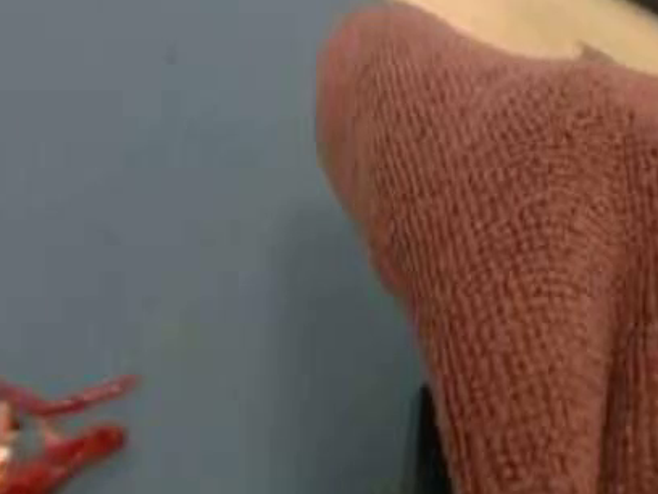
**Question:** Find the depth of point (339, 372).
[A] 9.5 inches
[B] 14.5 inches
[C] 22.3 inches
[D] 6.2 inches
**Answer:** [A] 9.5 inches

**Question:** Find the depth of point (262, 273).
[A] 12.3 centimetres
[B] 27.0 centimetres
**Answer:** [B] 27.0 centimetres

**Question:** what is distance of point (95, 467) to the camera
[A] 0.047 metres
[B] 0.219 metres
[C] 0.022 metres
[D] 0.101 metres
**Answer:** [B] 0.219 metres

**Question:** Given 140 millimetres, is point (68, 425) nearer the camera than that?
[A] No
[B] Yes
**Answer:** [A] No

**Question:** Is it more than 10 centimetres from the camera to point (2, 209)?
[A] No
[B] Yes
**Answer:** [B] Yes

